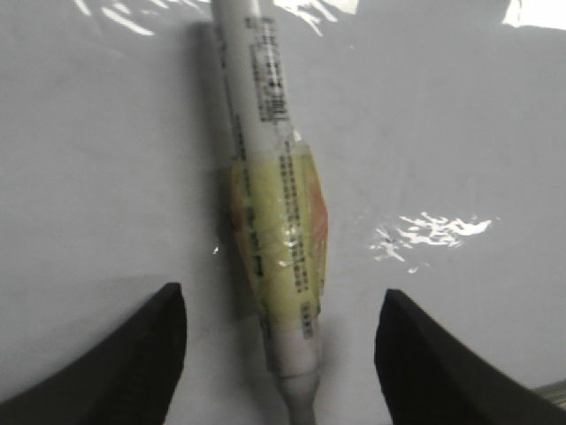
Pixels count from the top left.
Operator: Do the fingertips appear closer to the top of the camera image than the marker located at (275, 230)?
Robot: No.
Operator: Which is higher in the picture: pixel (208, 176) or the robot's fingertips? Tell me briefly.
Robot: In the picture, pixel (208, 176) appears higher than the robot's fingertips.
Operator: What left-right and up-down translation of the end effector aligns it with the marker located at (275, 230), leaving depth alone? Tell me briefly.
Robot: That's 2 mm left and 28 mm up.
